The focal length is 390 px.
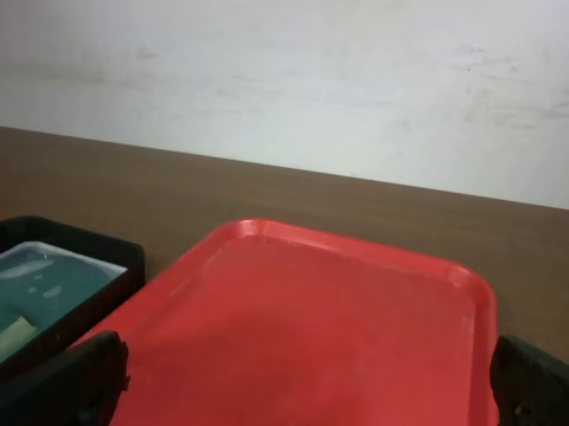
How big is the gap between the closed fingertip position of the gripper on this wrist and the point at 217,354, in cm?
24.1

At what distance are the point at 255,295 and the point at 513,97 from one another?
43.3cm

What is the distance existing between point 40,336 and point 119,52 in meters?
0.576

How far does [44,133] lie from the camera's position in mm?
861

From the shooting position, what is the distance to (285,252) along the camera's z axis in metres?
0.442

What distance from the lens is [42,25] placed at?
0.738 metres

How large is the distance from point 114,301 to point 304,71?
42.8cm

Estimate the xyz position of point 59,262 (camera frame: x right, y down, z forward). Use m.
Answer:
(-0.235, 0.052, 0.416)

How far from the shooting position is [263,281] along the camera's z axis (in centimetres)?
39.7

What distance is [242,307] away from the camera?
363mm

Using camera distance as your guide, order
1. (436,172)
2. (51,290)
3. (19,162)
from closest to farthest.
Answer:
1. (51,290)
2. (436,172)
3. (19,162)

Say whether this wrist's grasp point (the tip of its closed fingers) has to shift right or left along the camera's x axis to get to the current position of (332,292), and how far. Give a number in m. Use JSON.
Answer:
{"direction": "right", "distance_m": 0.043}

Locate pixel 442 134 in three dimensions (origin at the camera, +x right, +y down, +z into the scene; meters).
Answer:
(0.236, -0.118, 0.559)

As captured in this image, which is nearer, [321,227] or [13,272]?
[13,272]

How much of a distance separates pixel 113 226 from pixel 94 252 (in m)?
0.094

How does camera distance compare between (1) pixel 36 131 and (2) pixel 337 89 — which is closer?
(2) pixel 337 89

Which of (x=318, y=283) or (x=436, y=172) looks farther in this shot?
(x=436, y=172)

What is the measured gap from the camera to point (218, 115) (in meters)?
0.685

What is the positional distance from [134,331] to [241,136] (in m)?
0.428

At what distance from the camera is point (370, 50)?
0.546 m

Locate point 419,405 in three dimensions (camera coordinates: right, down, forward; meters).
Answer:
(0.097, 0.138, 0.269)

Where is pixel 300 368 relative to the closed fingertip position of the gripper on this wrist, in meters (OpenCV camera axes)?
(0.008, 0.087, 0.205)

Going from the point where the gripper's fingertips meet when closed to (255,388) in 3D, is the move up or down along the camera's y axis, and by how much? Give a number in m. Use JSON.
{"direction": "down", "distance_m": 0.095}

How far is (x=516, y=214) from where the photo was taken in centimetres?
52.4

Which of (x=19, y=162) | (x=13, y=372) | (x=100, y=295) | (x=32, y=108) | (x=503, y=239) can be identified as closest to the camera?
(x=13, y=372)

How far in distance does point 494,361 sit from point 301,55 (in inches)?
22.36

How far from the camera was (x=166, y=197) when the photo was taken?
1.900ft
